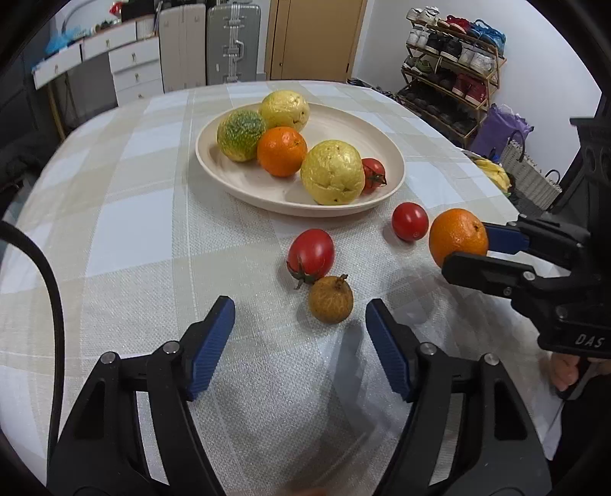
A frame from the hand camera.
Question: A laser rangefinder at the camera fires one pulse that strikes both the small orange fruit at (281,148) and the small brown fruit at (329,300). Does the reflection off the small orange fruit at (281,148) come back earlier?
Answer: no

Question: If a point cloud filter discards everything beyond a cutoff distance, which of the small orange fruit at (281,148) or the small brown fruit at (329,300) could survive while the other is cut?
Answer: the small brown fruit

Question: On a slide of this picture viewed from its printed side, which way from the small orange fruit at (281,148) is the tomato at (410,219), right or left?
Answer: right

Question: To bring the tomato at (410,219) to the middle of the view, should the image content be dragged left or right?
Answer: left

